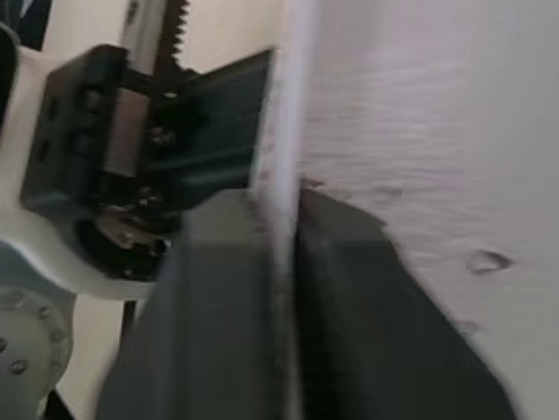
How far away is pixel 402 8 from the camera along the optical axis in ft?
0.401

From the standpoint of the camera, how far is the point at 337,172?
0.382 feet

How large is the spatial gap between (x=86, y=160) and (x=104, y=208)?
12 mm

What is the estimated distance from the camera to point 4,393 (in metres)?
0.254

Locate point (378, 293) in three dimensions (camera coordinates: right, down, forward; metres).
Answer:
(0.009, 0.007, 0.073)

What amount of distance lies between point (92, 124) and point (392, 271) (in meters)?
0.103

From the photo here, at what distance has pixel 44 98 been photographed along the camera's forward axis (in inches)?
6.99

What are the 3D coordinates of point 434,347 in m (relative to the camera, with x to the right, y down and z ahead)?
(0.013, 0.012, 0.070)

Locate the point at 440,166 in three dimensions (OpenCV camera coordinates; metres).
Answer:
(0.024, -0.007, 0.123)

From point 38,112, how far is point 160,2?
38mm

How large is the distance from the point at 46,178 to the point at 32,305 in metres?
0.094

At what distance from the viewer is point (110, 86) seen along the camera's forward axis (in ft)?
0.543

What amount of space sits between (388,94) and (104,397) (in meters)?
0.071

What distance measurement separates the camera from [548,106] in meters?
0.130

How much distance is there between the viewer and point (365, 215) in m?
0.085

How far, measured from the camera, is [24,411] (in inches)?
10.34

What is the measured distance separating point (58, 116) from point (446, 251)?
91 millimetres

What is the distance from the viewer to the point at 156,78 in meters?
0.176
